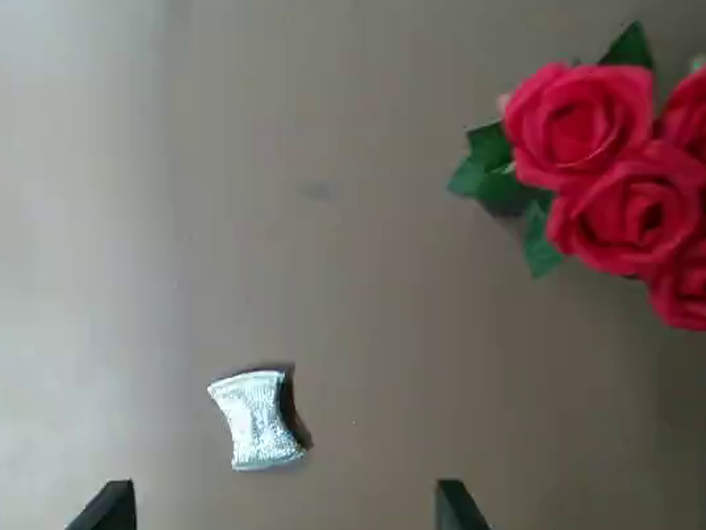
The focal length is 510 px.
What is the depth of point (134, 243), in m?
0.611
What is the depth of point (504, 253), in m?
0.605
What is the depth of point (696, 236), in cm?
25.7
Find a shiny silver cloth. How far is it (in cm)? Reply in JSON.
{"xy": [247, 396], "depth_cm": 60.9}
